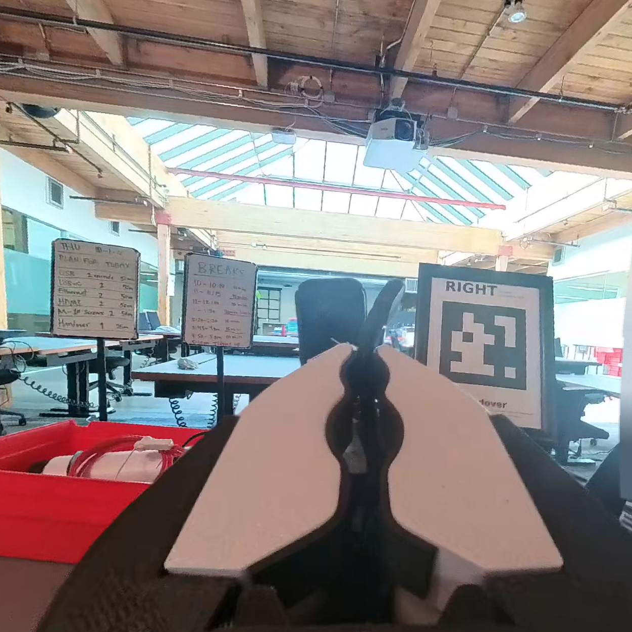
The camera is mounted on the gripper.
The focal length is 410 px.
[request] How much distance separates the camera from the white projector seen at 389,142? (in inches)
[reply] It's about 146.1 inches away.
[request] Estimate the camera's range to the surface at 509,463. (in inches)
[reply] Roughly 2.9 inches from the viewpoint.
[request] From the camera, how far is the surface at 375,401? (in inches)
[reply] Roughly 4.8 inches from the viewpoint.
[request] Is the surface at 286,529 located more distant from the camera compared to the surface at 283,396?
[reply] no
[request] Compute the depth of the surface at 426,306 in camera coordinates. (in inches)
[reply] That's 28.1 inches.
[request] I'd like to know the distance between the surface at 286,529 and the white projector seen at 389,142. (in inches)
[reply] Roughly 157.0 inches.
[request] Let me know the depth of the surface at 239,474. (in inches)
[reply] Maybe 3.1 inches.
